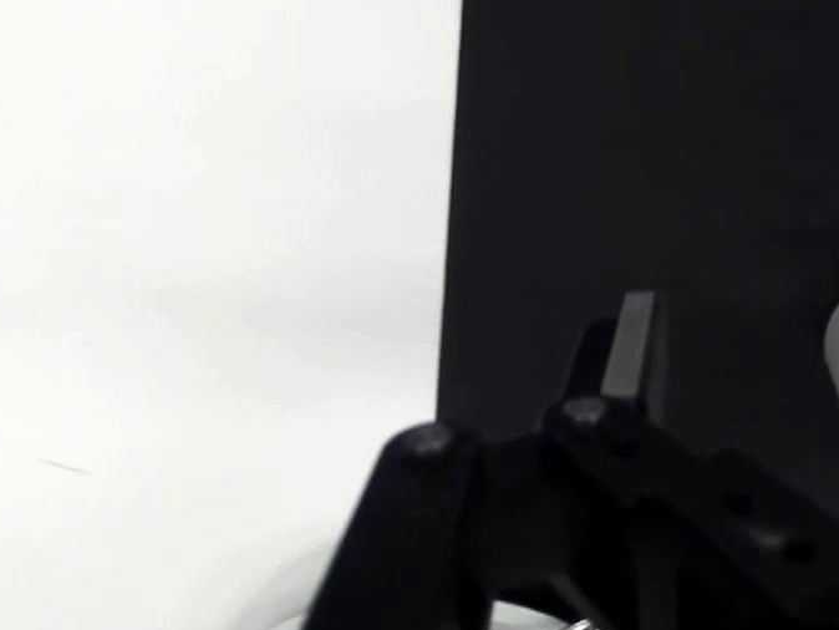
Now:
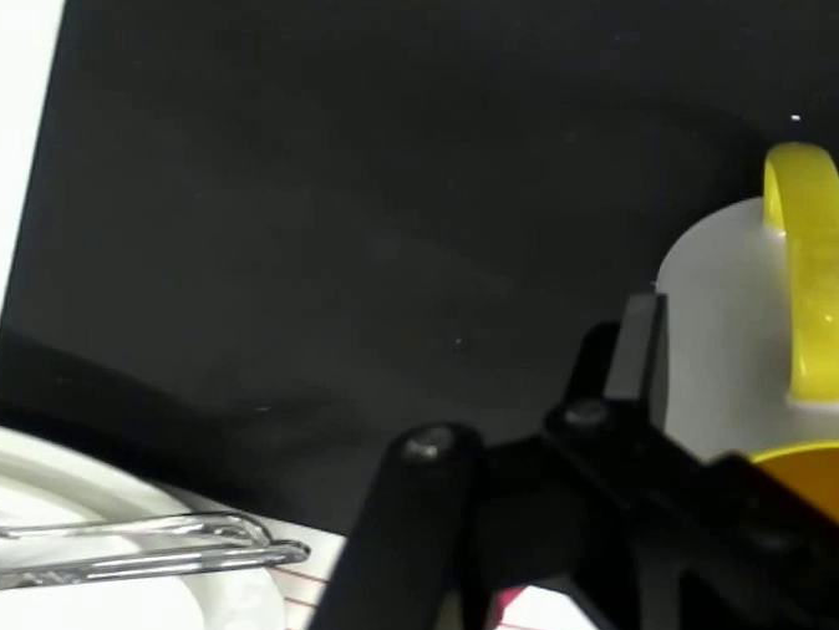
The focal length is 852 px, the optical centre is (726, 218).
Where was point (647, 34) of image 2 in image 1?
[760, 201]
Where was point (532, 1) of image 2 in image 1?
[687, 209]
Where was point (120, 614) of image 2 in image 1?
out of view
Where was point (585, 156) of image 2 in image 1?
[749, 289]
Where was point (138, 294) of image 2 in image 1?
hidden
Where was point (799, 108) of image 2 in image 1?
out of view
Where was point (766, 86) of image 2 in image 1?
out of view
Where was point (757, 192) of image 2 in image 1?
out of view
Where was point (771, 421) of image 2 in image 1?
out of view
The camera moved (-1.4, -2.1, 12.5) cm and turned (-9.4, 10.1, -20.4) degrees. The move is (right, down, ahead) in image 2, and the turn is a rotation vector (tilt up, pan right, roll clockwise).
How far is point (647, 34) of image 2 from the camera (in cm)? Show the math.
Match in image 1: (760, 201)
Lens distortion: small
Corrected for the turn = (760, 201) rotated by (9.4, -10.1, 20.4) degrees = (640, 48)
Disparity in y = 48 − 34 = 14 px
Pixels from centre = 48 − 218 = -170 px
Depth = (focal length × move down − pixels from centre × move ahead) ÷ disparity = (852 × (-2.1) − (-170) × 12.5) ÷ 14 = (-1789.2 − (-2125)) ÷ 14 = 335.8 ÷ 14 = 24.0 cm
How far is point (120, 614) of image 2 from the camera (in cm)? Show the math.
Match in image 1: out of view, so can't triangulate
Depth by eye ≈ 37.7 cm
